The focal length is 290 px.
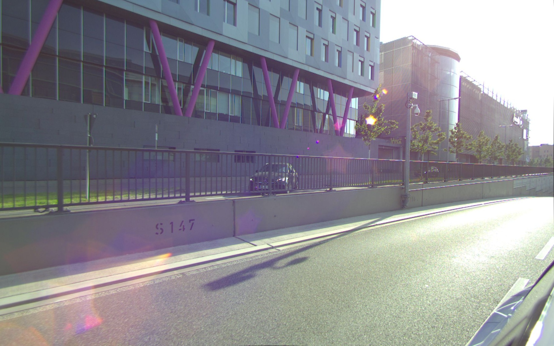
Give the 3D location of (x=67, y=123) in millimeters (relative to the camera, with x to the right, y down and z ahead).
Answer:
(-13266, -2884, 18421)

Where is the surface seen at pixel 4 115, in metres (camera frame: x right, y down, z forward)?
(-15.47, -2.99, 16.49)

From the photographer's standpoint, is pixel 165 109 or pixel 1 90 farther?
pixel 165 109

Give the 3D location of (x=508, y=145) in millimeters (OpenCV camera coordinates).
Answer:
(44896, -4446, 54747)

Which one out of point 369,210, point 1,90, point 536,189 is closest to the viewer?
point 369,210

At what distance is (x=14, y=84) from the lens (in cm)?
1685

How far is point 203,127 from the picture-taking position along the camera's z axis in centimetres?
2465

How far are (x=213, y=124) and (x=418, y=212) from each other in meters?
18.9

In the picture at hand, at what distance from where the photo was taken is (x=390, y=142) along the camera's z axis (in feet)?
157

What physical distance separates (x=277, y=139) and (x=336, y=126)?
1076cm

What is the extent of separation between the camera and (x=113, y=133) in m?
20.2

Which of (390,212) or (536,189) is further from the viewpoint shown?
(536,189)

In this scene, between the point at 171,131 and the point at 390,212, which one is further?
the point at 171,131

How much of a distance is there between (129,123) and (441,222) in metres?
20.3

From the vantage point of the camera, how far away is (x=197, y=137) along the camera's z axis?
24.3m

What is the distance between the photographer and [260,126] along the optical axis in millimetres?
28763

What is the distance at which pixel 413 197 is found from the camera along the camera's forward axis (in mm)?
12069

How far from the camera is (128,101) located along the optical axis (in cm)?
2199

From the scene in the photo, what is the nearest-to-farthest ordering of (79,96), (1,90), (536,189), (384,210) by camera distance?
(384,210), (1,90), (79,96), (536,189)

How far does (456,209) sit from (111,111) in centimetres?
2131

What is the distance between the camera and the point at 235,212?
20.5 ft

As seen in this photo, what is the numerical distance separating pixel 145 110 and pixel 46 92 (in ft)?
19.5

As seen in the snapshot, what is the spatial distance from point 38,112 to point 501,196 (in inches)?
1228
